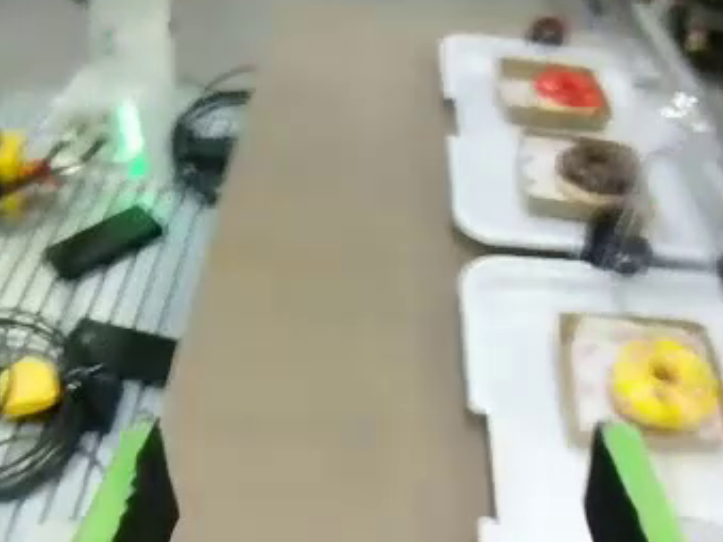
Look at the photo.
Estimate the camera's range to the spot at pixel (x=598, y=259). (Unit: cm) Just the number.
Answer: 71.0
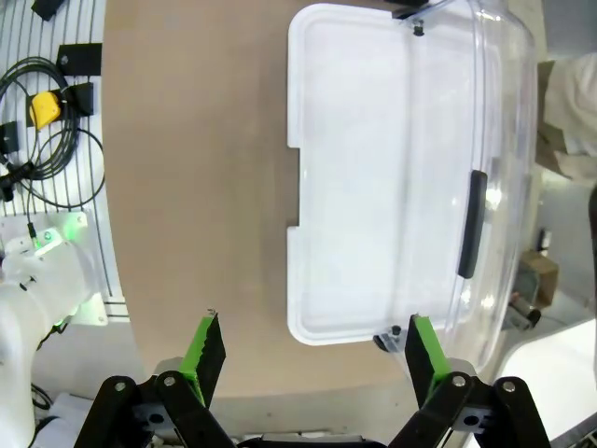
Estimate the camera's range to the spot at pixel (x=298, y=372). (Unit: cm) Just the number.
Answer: 52.5
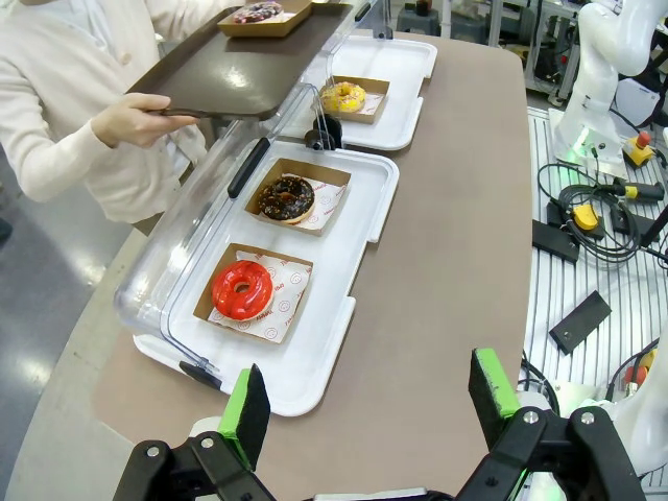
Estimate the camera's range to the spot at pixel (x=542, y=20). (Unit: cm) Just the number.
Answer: 175.3
